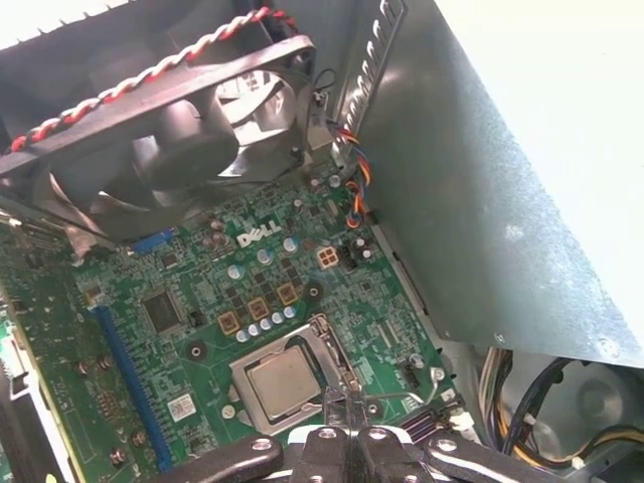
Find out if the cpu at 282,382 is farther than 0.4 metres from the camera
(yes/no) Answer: No.
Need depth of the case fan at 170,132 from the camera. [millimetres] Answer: 129 millimetres.
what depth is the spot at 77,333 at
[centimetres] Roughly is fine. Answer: 19 centimetres.
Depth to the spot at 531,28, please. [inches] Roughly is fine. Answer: 5 inches.
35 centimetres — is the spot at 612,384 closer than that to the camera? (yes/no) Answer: Yes.
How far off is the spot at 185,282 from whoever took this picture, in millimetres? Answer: 235 millimetres.
